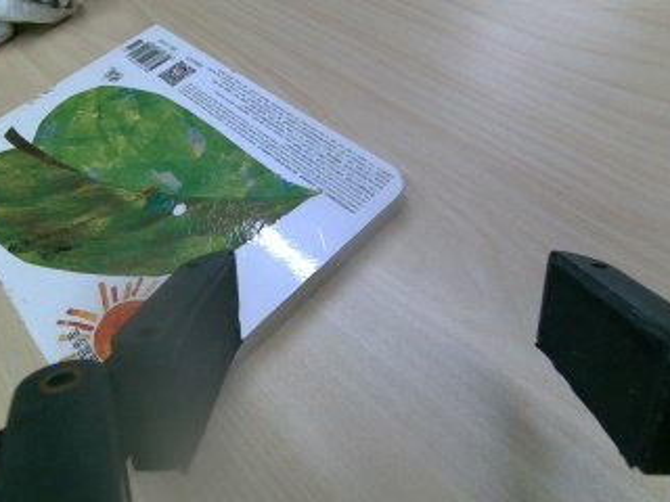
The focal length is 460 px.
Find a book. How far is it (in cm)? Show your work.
Pixel: (155, 166)
Endpoints: (12, 299), (310, 117)
Apparent span = sqrt((310 - 12)**2 + (299 - 117)**2) = 349 px
True span ~ 12.8 cm
Depth = focal length * true span / apparent span = 460 * 12.8 / 349 = 16.9 cm
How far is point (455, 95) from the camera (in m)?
0.200
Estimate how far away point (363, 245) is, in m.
0.160
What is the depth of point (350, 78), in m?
0.217
